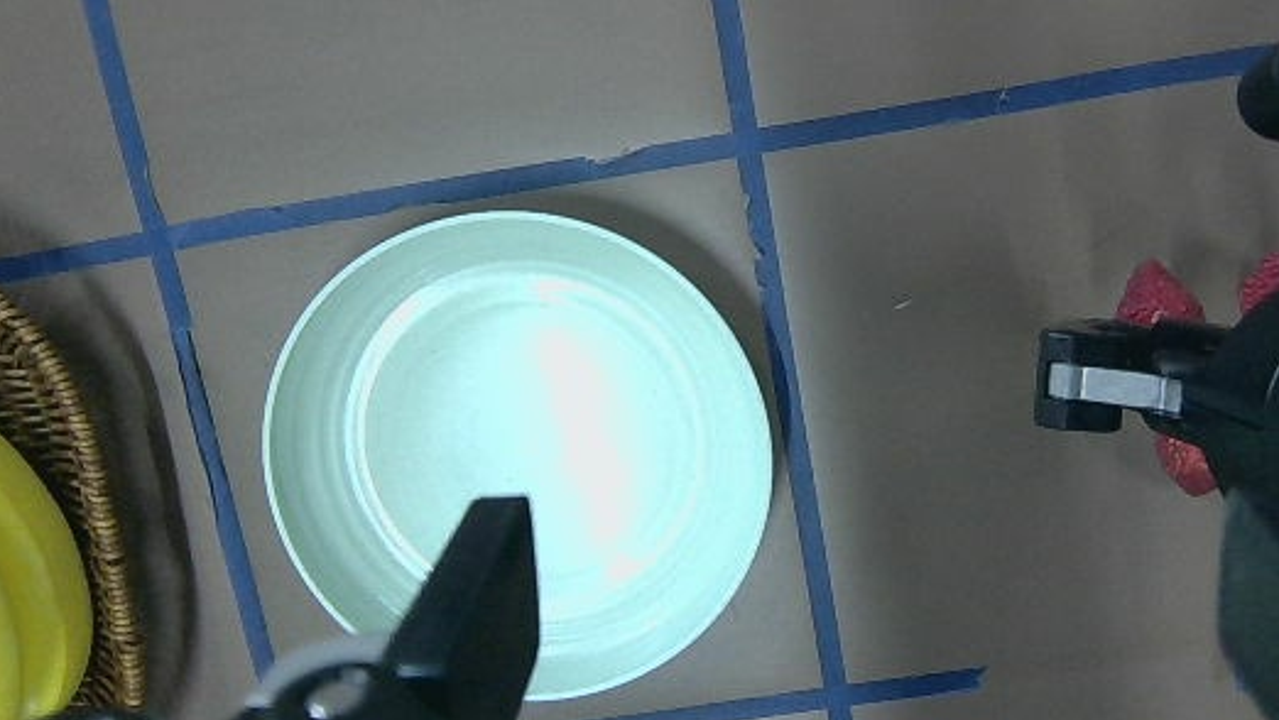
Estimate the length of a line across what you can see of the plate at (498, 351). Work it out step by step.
Physical span ≈ 19.8 cm
Opposite edges: (280, 355), (761, 537)
Span in the image = sqrt((761 - 280)^2 + (537 - 355)^2) = 514 px
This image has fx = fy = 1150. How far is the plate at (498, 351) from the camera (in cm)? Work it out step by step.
Depth = focal length * physical span / span in the image = 1150 * 19.8 / 514 = 44.3 cm
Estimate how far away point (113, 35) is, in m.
0.44
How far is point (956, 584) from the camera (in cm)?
47.6
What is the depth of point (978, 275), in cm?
45.2
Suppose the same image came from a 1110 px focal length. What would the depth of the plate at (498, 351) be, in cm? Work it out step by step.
Depth = focal length * physical span / span in the image = 1110 * 19.8 / 514 = 42.8 cm
